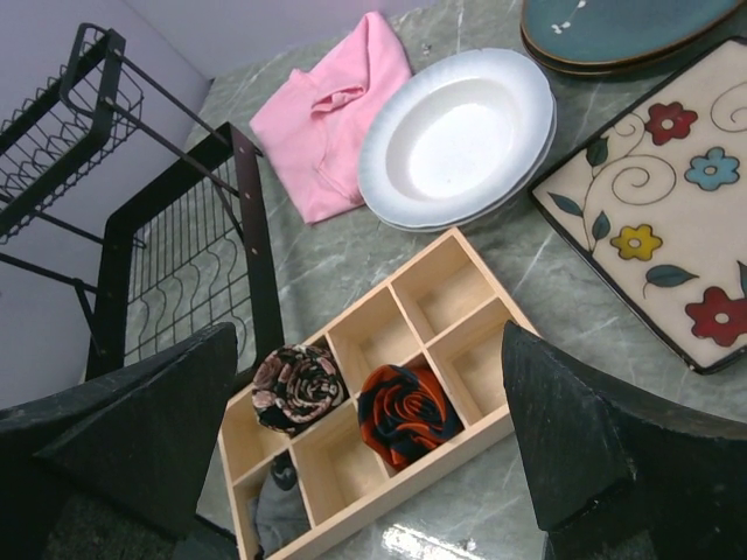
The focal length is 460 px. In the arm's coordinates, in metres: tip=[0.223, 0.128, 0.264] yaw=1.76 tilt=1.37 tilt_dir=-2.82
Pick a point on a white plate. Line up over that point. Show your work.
White plate: pixel (458, 137)
Going straight down, the gripper lands at: (550, 427)
Gap right in the picture ≈ -0.050 m
Gap up in the picture ≈ 0.301 m
Picture right, in the arm's axes = (cos(yaw), sin(yaw)) = (cos(1.76), sin(1.76)) = (-0.188, 0.982)
Picture up, in the arm's axes = (-sin(yaw), cos(yaw)) = (-0.982, -0.188)
Move = gap right · picture right + gap up · picture up = -0.050 · (-0.188, 0.982) + 0.301 · (-0.982, -0.188) = (-0.286, -0.106) m
Goal = tip + move = (0.223, 0.128) + (-0.286, -0.106) = (-0.063, 0.022) m
Distance to move = √((-0.286)² + (-0.106)²) = 0.305 m
Lined up before moving (within 0.02 m)? 0.305 ≥ 0.02, so no
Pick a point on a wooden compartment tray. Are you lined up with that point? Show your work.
Wooden compartment tray: pixel (439, 314)
Going straight down, the gripper lands at: (550, 427)
Gap right in the picture ≈ -0.090 m
Gap up in the picture ≈ 0.112 m
Picture right, in the arm's axes = (cos(yaw), sin(yaw)) = (cos(1.76), sin(1.76)) = (-0.188, 0.982)
Picture up, in the arm's axes = (-sin(yaw), cos(yaw)) = (-0.982, -0.188)
Move = gap right · picture right + gap up · picture up = -0.090 · (-0.188, 0.982) + 0.112 · (-0.982, -0.188) = (-0.093, -0.109) m
Goal = tip + move = (0.223, 0.128) + (-0.093, -0.109) = (0.130, 0.019) m
Distance to move = √((-0.093)² + (-0.109)²) = 0.143 m
Lined up (within 0.02 m)? 0.143 ≥ 0.02, so no
